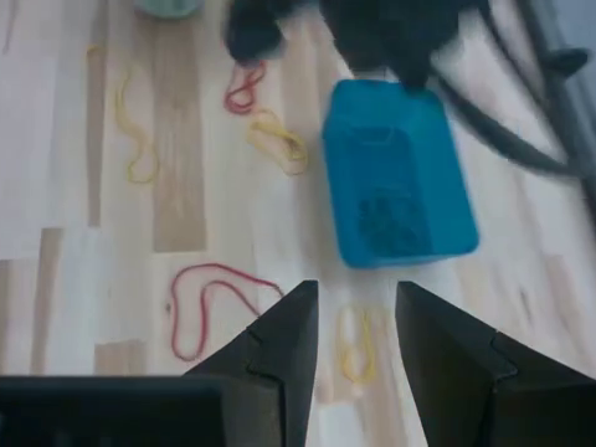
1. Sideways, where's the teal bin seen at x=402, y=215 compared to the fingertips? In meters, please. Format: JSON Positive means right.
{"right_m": 0.078}
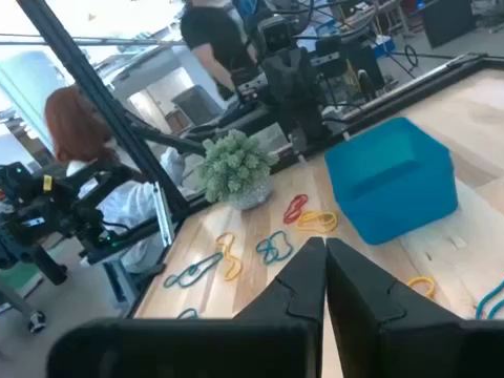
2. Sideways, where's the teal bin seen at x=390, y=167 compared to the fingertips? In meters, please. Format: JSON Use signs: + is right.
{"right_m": 0.126}
